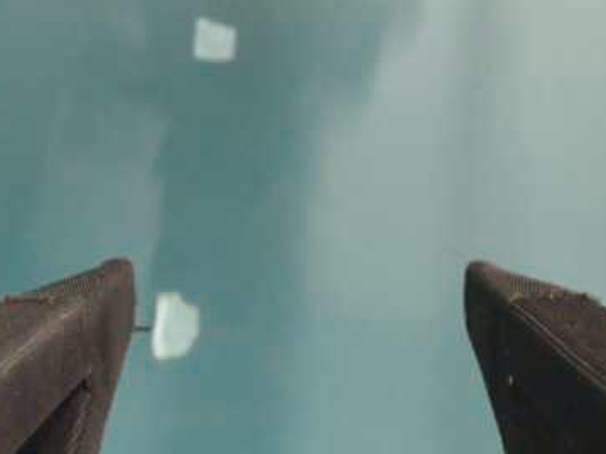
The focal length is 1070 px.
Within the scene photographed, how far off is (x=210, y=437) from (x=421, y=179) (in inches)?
3.40

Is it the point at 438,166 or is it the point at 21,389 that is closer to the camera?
the point at 21,389

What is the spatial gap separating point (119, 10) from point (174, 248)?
0.07 meters

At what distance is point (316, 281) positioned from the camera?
263 millimetres

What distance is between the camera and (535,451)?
0.417ft

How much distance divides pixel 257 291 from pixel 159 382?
3.2 cm

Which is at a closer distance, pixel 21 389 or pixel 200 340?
pixel 21 389

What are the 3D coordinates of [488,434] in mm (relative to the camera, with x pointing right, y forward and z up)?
(45, 261, -51)

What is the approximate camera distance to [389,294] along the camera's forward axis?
265 millimetres

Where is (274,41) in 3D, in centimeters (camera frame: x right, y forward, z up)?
(-0.8, 29.1, 5.0)

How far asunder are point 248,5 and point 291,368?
0.336 feet

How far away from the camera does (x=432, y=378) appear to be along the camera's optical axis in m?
0.26

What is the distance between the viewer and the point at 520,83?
0.986 feet

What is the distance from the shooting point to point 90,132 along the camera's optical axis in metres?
0.27

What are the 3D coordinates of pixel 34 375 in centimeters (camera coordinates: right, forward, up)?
(-2.6, 10.5, -1.4)

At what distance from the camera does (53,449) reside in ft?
0.41

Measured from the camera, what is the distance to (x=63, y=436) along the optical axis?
0.13m

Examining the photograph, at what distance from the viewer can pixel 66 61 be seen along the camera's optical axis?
0.904ft

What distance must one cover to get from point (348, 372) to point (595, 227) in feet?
0.27

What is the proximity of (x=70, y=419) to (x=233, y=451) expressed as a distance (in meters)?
0.12

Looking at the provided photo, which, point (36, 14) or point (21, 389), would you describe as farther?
point (36, 14)
